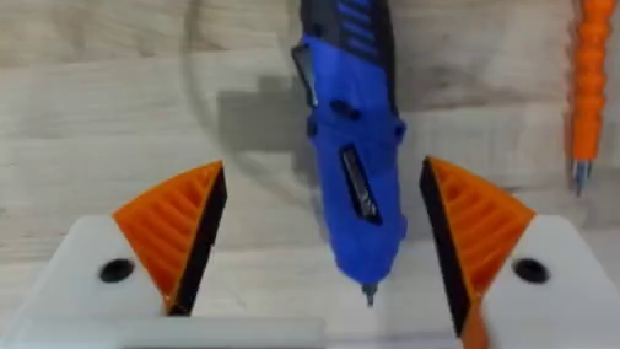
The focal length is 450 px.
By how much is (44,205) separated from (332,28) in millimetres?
228

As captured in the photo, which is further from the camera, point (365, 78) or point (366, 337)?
point (366, 337)

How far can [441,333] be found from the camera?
34.5cm

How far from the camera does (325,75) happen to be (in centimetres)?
23.7

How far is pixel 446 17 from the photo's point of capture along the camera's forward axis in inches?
10.19

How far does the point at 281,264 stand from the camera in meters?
0.322

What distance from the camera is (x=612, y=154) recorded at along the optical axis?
0.950 feet

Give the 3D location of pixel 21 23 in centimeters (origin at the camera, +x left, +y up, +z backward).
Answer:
(17.0, 8.9, -26.2)

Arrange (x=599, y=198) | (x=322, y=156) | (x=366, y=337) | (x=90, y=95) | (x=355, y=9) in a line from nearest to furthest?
(x=355, y=9) → (x=322, y=156) → (x=90, y=95) → (x=599, y=198) → (x=366, y=337)

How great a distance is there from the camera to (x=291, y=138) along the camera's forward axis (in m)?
0.287

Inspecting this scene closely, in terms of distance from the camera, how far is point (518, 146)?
28.8 cm

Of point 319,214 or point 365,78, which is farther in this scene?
point 319,214

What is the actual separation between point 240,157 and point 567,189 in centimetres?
21.8

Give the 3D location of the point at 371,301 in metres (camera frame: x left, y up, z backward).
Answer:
(-0.041, -0.085, -0.305)

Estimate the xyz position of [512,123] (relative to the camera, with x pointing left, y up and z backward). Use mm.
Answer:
(-128, 32, -283)

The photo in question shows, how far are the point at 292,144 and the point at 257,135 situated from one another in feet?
0.077

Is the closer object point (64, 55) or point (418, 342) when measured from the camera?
point (64, 55)

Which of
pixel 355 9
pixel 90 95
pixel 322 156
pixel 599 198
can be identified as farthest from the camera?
pixel 599 198

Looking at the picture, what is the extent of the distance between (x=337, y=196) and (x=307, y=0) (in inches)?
4.23

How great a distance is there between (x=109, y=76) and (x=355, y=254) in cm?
18.4

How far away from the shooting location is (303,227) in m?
0.311

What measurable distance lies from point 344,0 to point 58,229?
9.68 inches

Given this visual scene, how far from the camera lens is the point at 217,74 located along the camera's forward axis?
0.892 feet
